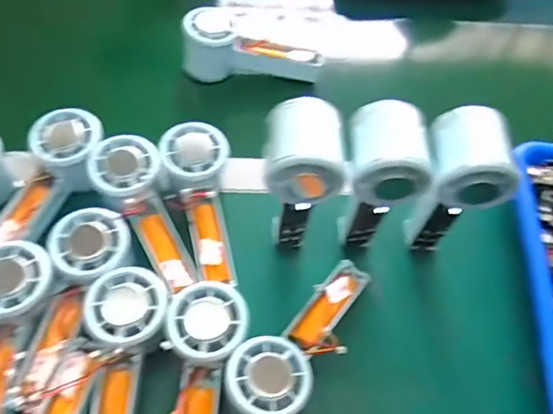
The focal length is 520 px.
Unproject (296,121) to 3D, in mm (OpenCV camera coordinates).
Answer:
(14, -61, 365)

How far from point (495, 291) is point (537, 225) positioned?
0.229 ft

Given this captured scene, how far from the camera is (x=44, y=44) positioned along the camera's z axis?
2.739 ft

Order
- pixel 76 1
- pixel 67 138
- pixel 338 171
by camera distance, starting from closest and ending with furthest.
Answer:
1. pixel 338 171
2. pixel 67 138
3. pixel 76 1

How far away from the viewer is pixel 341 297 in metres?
0.416

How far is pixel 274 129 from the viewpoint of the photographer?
0.369 m

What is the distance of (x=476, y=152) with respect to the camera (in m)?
0.380

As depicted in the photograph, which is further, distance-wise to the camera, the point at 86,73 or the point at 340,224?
the point at 86,73

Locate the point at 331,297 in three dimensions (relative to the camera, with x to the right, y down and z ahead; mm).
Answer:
(44, 73, 417)

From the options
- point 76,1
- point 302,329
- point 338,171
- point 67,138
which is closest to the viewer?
point 338,171

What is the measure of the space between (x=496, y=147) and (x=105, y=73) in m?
0.712

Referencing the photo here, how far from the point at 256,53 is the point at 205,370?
1.121ft

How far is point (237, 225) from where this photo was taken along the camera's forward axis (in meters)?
0.499

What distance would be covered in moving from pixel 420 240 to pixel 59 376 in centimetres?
31.7

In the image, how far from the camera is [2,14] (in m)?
0.792

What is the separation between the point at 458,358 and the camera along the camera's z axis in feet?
1.404

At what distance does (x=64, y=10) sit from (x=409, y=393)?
0.774 meters

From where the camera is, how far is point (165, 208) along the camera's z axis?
0.442 meters

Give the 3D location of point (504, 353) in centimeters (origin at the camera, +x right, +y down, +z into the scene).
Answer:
(18.5, 11.9, 41.9)

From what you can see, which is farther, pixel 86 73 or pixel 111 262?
pixel 86 73

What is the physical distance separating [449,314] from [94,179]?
322mm

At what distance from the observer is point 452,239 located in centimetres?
47.8

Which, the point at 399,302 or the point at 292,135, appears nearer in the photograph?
the point at 292,135
